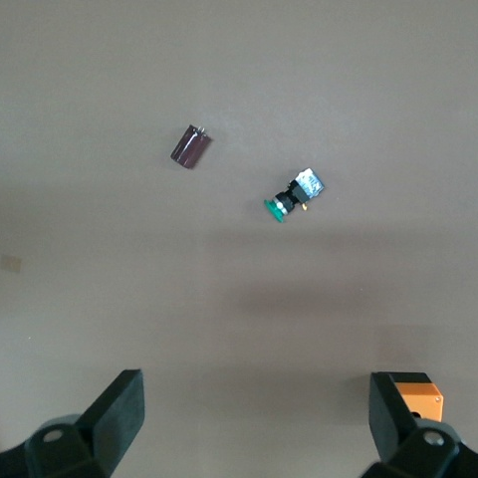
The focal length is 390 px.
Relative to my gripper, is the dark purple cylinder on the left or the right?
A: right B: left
B
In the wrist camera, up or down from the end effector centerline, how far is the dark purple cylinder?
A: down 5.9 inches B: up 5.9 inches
B
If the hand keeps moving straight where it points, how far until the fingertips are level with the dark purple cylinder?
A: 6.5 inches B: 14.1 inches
B
